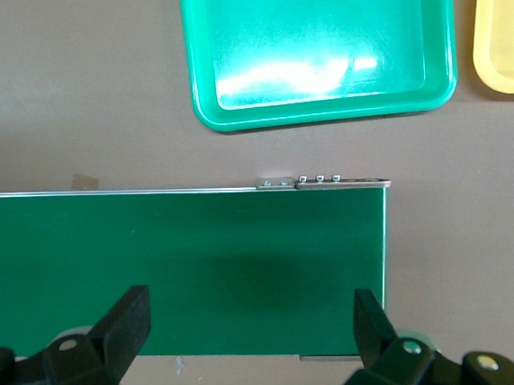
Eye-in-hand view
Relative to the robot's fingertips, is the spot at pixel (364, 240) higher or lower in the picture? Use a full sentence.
The spot at pixel (364, 240) is higher in the picture.
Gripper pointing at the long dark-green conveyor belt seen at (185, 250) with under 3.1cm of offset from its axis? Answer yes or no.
no
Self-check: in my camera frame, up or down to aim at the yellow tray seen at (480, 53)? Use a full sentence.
As shown by the wrist cam, the gripper reaches the yellow tray seen at (480, 53) in aim by moving up.
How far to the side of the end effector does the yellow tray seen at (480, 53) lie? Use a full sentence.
Measured left/right from the fingertips, the yellow tray seen at (480, 53) sits 20.0cm to the right.
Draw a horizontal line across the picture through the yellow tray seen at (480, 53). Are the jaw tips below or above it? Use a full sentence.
In the picture, the jaw tips are below the yellow tray seen at (480, 53).
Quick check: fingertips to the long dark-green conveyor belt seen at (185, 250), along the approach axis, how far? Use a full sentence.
Looking down the gripper's axis, the fingertips are behind the long dark-green conveyor belt seen at (185, 250) by 13.7cm.
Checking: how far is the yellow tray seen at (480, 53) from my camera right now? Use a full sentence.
The range from the camera to the yellow tray seen at (480, 53) is 31.9cm.
